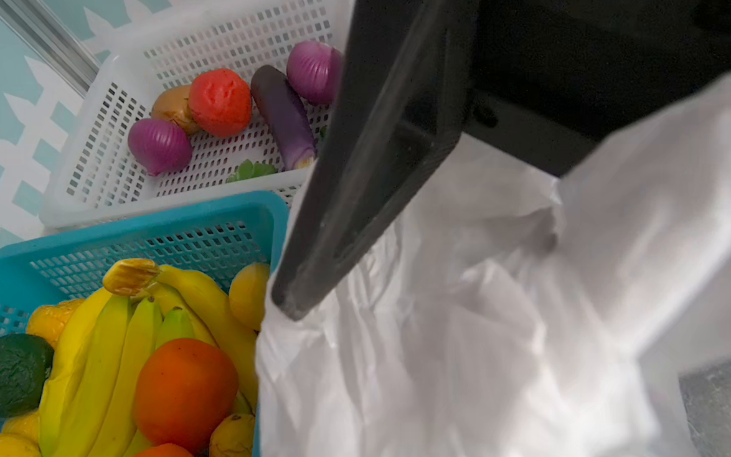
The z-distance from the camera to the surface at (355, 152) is 7.4 cm.
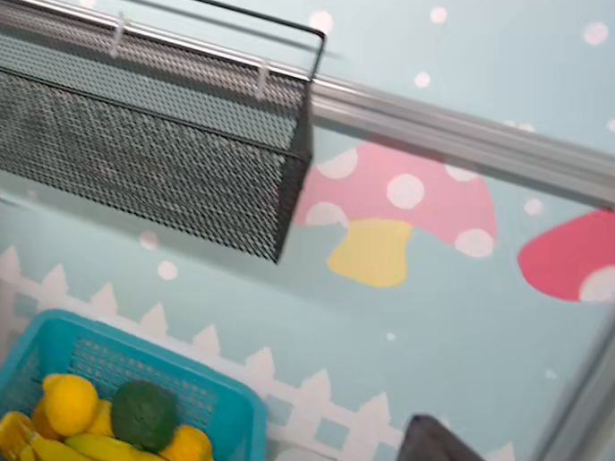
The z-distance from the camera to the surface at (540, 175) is 58.7 cm.
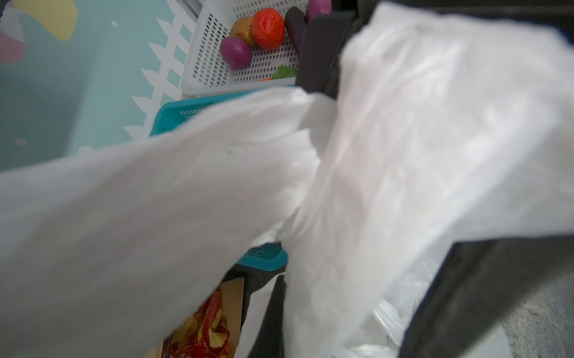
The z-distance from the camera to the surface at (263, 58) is 49.6 cm.
